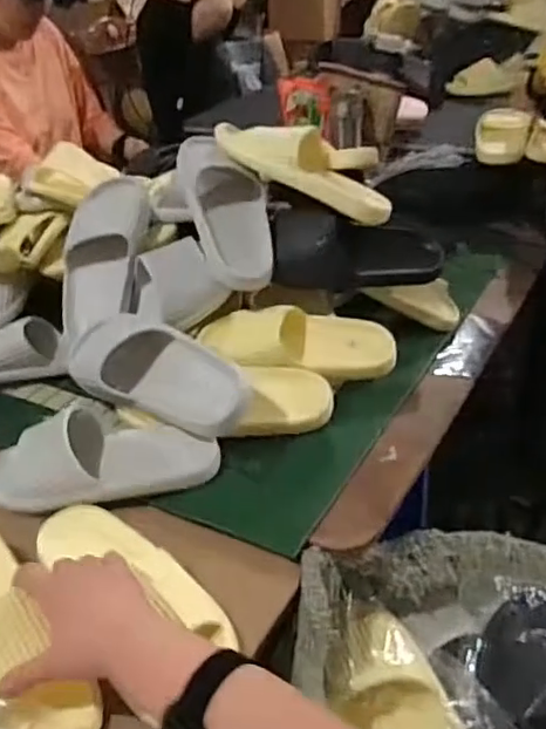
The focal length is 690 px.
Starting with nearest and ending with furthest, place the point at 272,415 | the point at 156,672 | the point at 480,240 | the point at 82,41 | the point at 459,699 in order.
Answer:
the point at 156,672
the point at 459,699
the point at 272,415
the point at 480,240
the point at 82,41

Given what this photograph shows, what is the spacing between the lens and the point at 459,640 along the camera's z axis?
697 mm

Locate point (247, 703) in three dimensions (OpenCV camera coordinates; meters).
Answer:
(-0.016, 0.205, 0.410)

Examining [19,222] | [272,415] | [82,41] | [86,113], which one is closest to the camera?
[272,415]

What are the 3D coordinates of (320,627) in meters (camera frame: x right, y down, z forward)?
(0.043, 0.242, 0.626)

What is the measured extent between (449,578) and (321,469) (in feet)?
0.579

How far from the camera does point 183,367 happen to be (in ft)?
2.556

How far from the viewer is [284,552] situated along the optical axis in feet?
2.198

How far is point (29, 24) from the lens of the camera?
161.2 centimetres

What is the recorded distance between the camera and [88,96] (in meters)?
1.853

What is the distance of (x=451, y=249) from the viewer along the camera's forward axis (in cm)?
129.5

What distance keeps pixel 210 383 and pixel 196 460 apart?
0.281 ft

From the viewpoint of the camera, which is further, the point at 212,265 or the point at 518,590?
the point at 212,265

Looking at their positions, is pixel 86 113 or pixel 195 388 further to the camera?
pixel 86 113

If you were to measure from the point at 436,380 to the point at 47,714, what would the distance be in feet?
2.035

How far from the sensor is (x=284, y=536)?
0.684 metres

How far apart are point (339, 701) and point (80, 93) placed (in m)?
1.686

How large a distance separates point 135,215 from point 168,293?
0.127 m

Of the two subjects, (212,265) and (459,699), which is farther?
(212,265)

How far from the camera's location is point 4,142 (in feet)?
5.016

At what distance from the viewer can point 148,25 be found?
234.6cm

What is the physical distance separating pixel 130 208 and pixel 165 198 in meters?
0.059

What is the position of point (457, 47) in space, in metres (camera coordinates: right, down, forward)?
(0.560, -0.968, 2.138)
